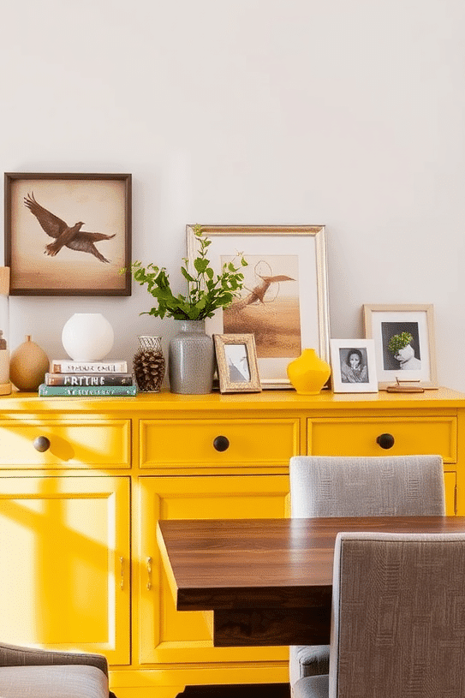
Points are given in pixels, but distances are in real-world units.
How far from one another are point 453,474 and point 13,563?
148 centimetres

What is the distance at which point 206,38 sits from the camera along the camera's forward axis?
397cm

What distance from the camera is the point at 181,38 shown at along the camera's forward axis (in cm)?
396

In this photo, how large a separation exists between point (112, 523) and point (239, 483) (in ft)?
1.43

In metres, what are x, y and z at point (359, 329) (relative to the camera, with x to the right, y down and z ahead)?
(0.47, -0.07, 4.07)

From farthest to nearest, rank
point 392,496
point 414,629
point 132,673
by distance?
point 132,673 → point 392,496 → point 414,629

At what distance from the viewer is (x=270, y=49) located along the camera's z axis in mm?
4001

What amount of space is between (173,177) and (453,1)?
123 cm

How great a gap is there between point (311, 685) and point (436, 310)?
6.49ft

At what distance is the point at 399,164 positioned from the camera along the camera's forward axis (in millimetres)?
4073

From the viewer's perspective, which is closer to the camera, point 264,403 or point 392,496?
point 392,496

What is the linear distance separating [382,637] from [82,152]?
243 cm

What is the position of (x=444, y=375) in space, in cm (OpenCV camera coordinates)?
(80, 10, 412)

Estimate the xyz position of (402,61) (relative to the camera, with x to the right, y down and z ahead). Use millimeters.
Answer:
(627, -1065, 4072)

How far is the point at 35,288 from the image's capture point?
3881mm

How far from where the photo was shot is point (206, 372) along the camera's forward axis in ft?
12.2

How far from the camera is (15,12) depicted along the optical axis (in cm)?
389

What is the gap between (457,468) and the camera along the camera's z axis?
3.61 m

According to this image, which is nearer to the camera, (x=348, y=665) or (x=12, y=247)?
(x=348, y=665)

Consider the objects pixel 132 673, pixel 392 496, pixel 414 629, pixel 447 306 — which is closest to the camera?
pixel 414 629

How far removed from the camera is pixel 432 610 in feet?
6.57

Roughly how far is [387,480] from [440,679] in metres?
0.97
